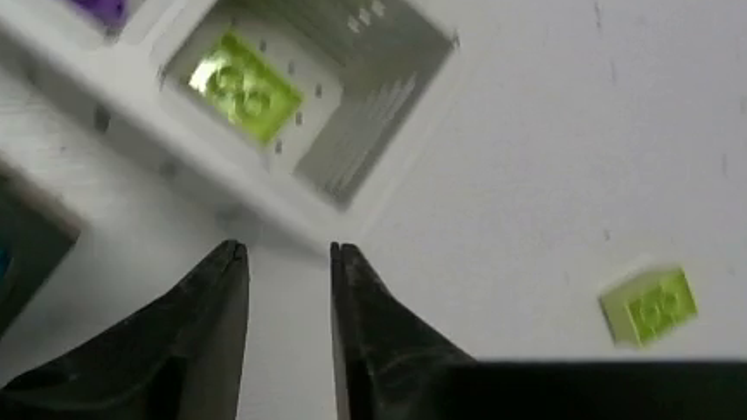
The white container at pixel [144, 130] is fixed. To meet it, should the lime lego at pixel [242, 90] go farther from the camera or closer to the camera? Reply with one of those two words.
Options: farther | closer
Answer: closer
Please indicate whether the white container at pixel [144, 130] is to the right or left of the gripper jaws in the image.
Options: left | right
Answer: left
Can you tell me which way the gripper should slide sideways to line up with the lime lego at pixel [242, 90]?
Options: right | left
Answer: left
